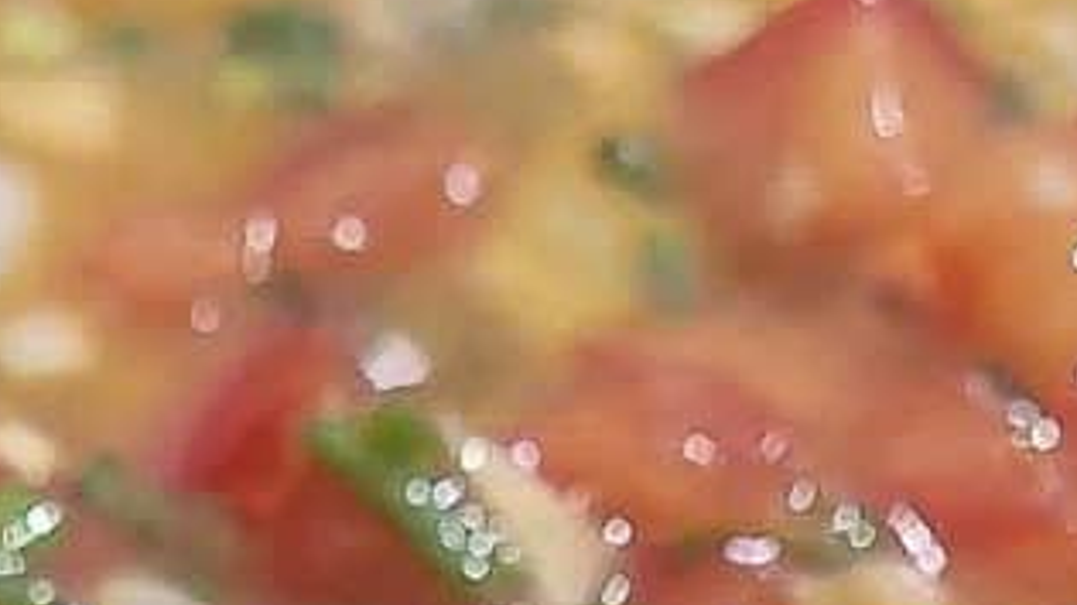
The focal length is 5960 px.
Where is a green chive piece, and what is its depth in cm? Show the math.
Pixel: (415, 493)
Opposite edges: (316, 415), (517, 593)
Size in pixels = √((517 - 316)² + (593 - 415)²) = 268 px
Physical size ≈ 1.3 cm
Depth = focal length × physical size / size in pixels = 5960 × 1.3 / 268 = 28.9 cm
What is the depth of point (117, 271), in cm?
31.3
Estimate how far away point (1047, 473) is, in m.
0.302
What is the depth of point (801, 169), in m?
0.315
